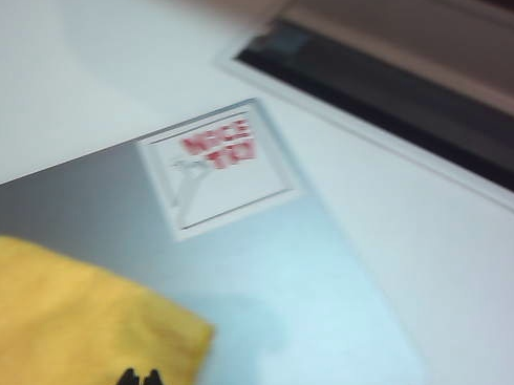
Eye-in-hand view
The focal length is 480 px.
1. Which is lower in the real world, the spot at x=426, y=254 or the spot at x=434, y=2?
the spot at x=426, y=254
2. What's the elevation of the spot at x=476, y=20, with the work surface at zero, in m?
about 0.043 m
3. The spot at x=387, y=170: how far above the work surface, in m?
about 0.000 m
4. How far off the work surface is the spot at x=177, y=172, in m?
about 0.021 m
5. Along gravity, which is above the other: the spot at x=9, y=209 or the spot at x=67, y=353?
the spot at x=67, y=353
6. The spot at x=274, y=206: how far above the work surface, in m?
about 0.022 m
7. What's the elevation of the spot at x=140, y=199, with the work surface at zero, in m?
about 0.021 m
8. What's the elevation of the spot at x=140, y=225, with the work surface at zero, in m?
about 0.022 m
